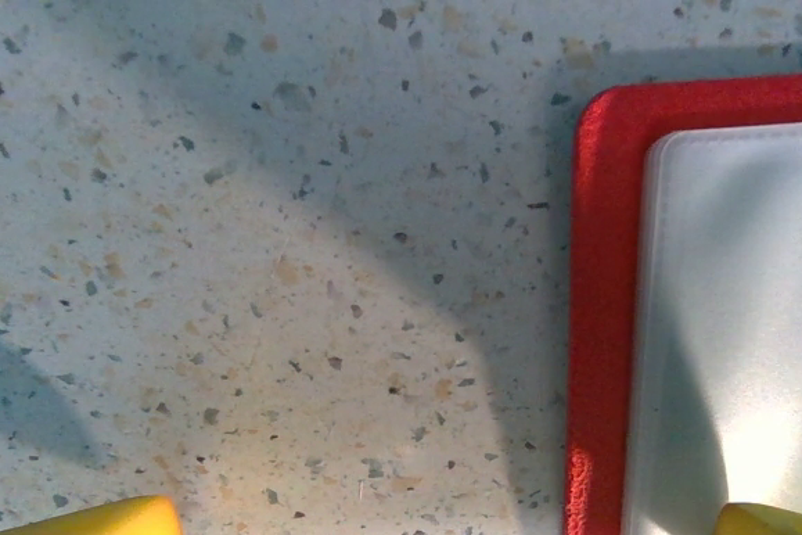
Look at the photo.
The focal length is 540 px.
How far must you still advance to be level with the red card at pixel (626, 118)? 1.4 centimeters.
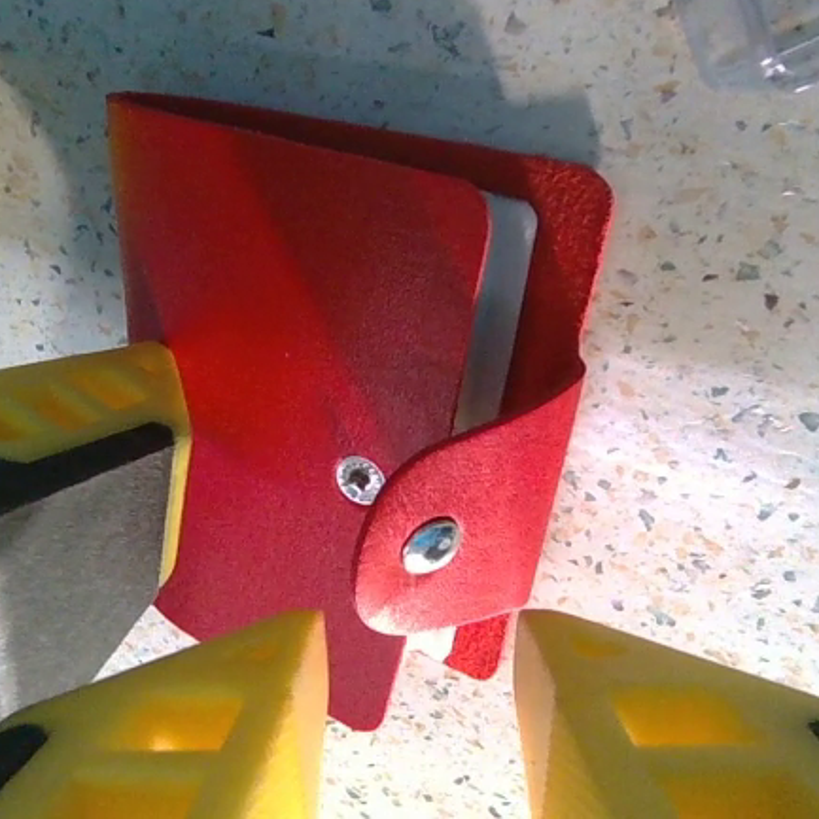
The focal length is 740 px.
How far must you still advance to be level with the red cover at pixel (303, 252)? 4.3 centimeters.
